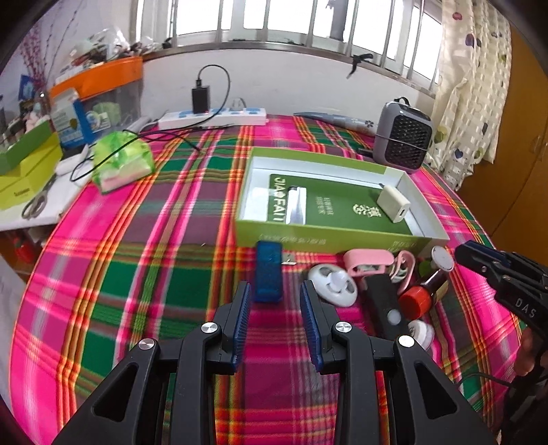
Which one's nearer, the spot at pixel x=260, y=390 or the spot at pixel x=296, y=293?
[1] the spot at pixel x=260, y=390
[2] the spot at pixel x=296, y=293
[1] the spot at pixel x=260, y=390

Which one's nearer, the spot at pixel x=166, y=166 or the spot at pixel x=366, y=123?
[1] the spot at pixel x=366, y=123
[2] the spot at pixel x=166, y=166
[2] the spot at pixel x=166, y=166

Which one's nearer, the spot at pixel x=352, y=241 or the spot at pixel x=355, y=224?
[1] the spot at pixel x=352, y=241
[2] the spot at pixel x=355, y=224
[1] the spot at pixel x=352, y=241

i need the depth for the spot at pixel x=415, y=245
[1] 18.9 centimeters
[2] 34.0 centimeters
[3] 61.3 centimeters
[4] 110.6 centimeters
[1] 18.9 centimeters

